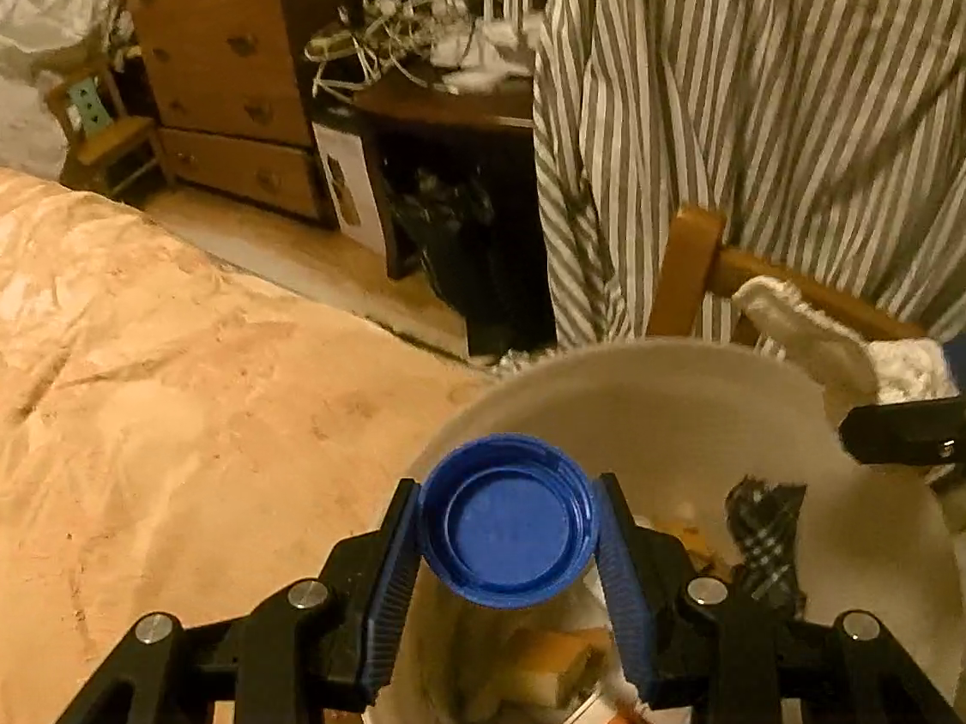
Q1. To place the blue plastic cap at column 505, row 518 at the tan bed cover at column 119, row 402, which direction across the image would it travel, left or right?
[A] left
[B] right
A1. A

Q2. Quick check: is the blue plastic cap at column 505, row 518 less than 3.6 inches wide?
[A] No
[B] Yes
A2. B

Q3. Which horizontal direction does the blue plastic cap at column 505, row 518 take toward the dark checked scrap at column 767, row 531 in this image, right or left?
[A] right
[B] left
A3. A

